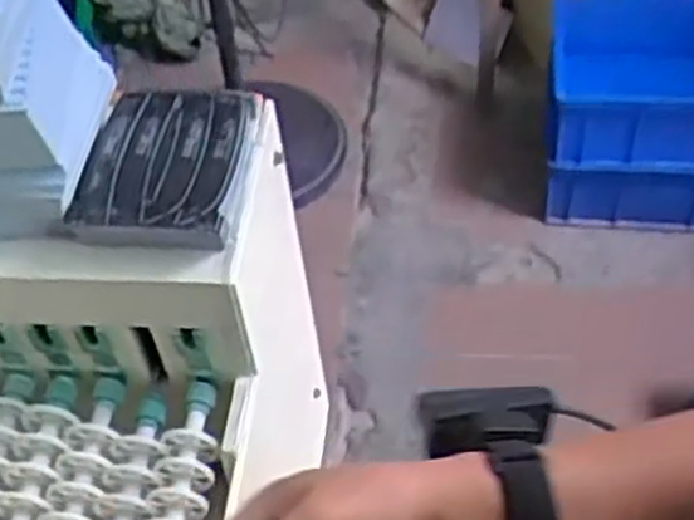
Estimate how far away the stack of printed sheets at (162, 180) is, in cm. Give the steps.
Opposite edges: (64, 224), (260, 98)
Actual size: about 16.2 cm
Apparent size = sqrt((260 - 64)^2 + (224 - 98)^2) = 233 px
Focal length: about 990 px
Depth = focal length * actual size / apparent size = 990 * 16.2 / 233 = 68.8 cm
